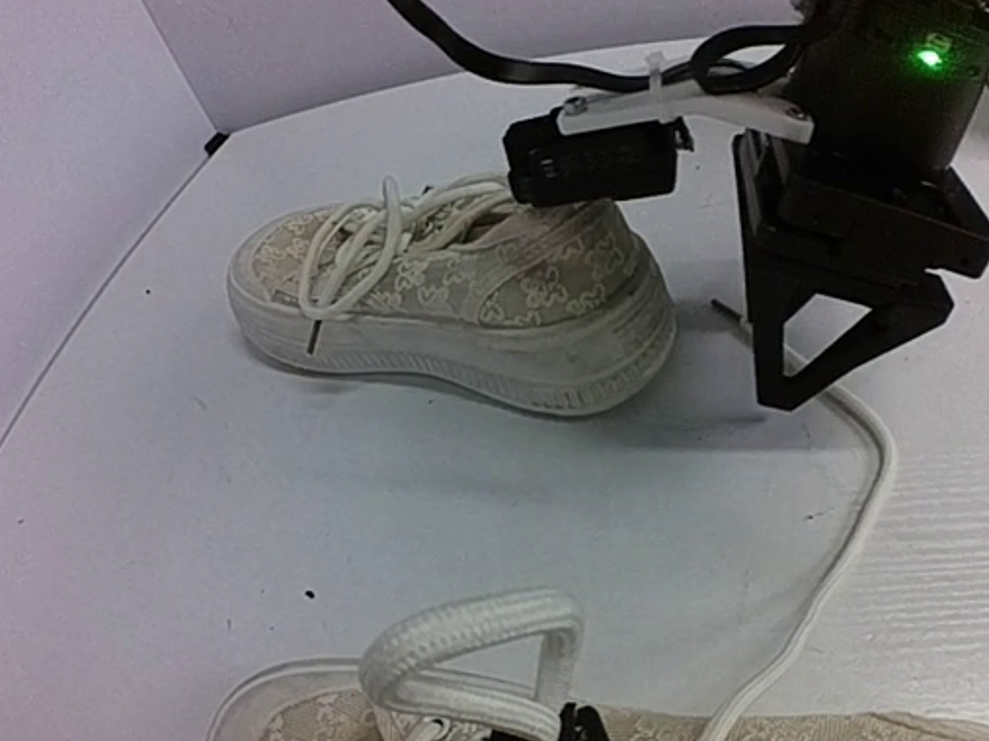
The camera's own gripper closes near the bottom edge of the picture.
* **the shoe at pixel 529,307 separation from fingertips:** 0.167 meters
